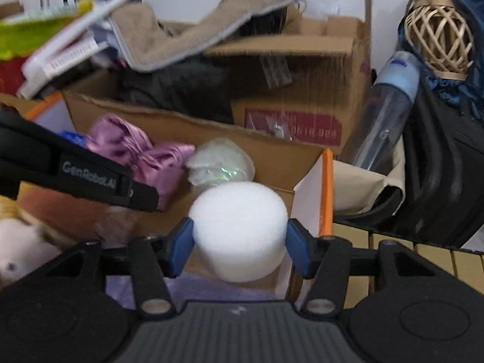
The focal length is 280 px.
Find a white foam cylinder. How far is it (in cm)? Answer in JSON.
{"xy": [239, 232], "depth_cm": 12.7}
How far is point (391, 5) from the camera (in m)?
0.563
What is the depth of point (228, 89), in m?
0.311
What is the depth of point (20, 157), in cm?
7.5
